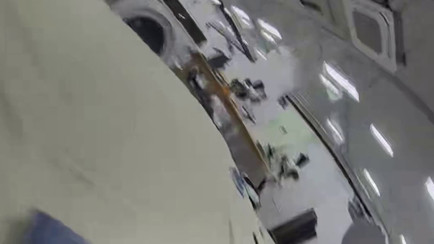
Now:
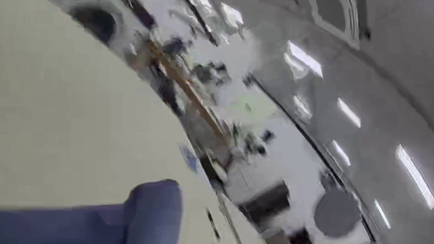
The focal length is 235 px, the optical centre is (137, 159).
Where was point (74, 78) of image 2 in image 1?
[152, 99]
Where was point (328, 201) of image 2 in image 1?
[356, 232]
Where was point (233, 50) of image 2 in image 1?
[270, 67]
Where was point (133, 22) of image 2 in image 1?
[182, 34]
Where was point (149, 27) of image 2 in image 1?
[198, 40]
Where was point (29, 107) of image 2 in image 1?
[130, 129]
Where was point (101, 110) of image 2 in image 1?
[175, 132]
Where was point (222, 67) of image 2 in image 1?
[260, 85]
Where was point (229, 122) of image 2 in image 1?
[264, 143]
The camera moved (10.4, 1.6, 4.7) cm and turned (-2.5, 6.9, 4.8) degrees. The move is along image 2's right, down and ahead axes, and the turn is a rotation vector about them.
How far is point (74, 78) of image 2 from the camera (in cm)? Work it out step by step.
In image 1: (152, 99)
Lens distortion: too large to triangulate
Depth ≈ 52.6 cm
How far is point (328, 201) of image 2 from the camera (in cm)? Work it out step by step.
In image 1: (356, 232)
Lens distortion: too large to triangulate
Depth ≈ 280.4 cm
